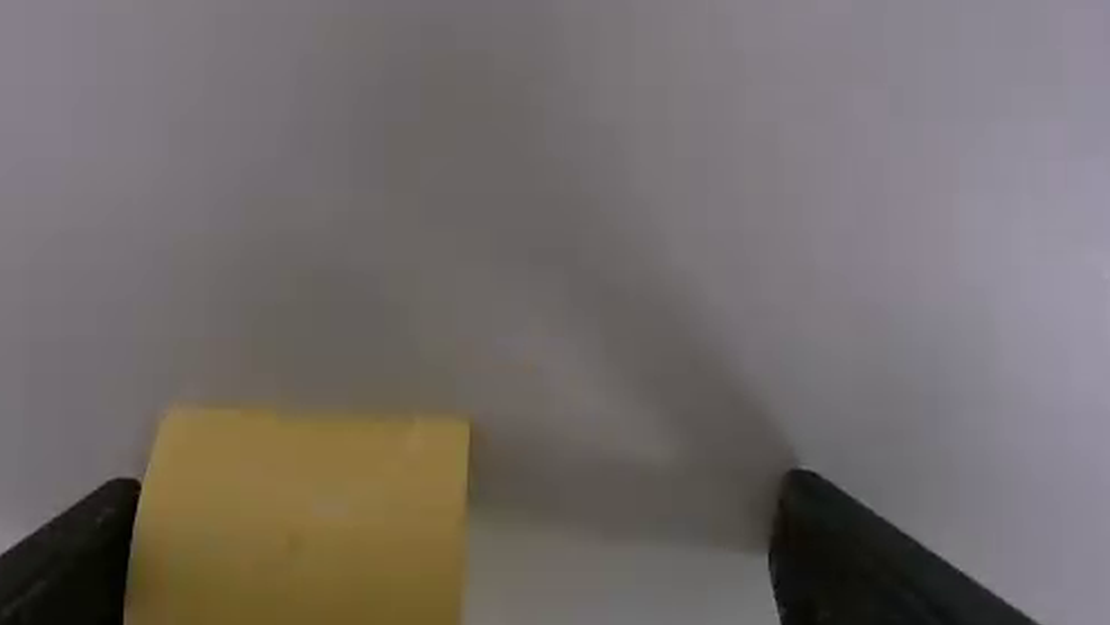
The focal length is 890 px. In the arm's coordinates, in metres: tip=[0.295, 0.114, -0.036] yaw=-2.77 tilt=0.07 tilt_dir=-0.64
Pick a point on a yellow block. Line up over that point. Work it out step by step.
Yellow block: pixel (299, 547)
Where the gripper would land: (465, 526)
Offset right in the image ≈ -0.015 m
Offset up in the image ≈ 0.008 m (measured parallel to the ground, though from here the point appears below the landing spot)
Image right, in the arm's axes = (cos(yaw), sin(yaw)) = (cos(-2.77), sin(-2.77)) = (-0.932, -0.363)
Image up, in the arm's axes = (-sin(yaw), cos(yaw)) = (0.363, -0.932)
Move = offset right × image right + offset up × image up = -0.015 × (-0.932, -0.363) + 0.008 × (0.363, -0.932) = (0.017, -0.002) m
Target = tip + move = (0.295, 0.114) + (0.017, -0.002) = (0.312, 0.112) m
Distance to move = √(0.017² + (-0.002)²) = 0.017 m
Already lined up (within 0.02 m)? 0.017 < 0.02, so yes
